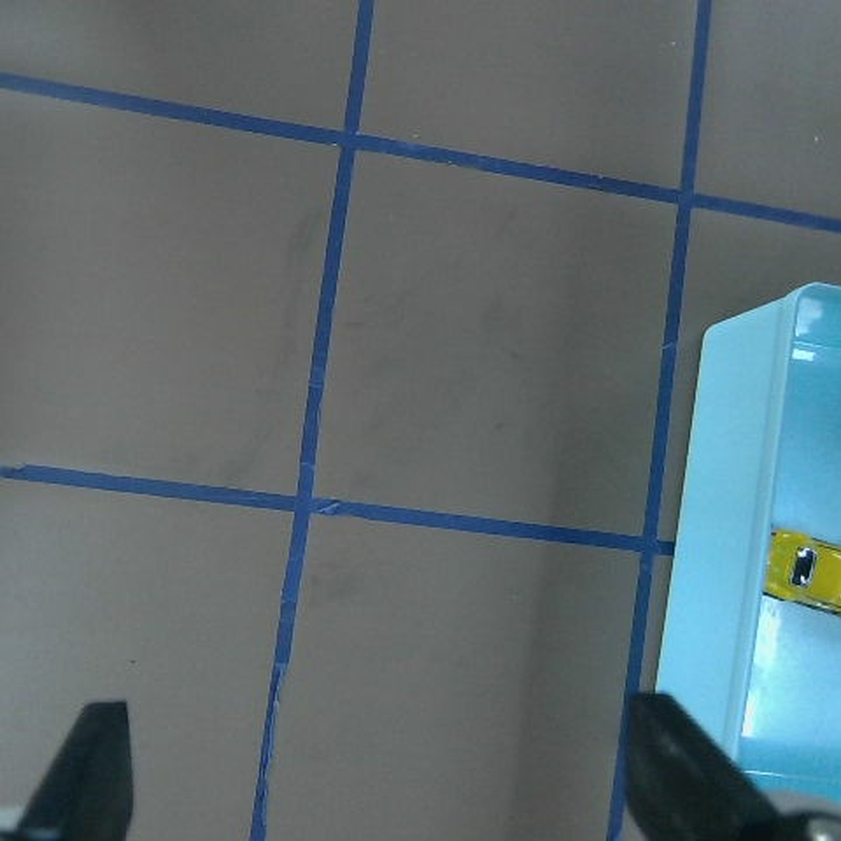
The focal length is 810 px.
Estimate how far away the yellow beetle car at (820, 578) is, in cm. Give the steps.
Real size: about 4.4 cm
Opposite edges: (812, 607), (830, 543)
Size in pixels = sqrt((830 - 812)^2 + (607 - 543)^2) = 66 px
Distance from the camera = focal length * real size / size in pixels = 810 * 4.4 / 66 = 54.0 cm
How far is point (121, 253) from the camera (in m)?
0.51
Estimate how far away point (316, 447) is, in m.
0.53
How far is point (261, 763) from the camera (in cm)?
52.1
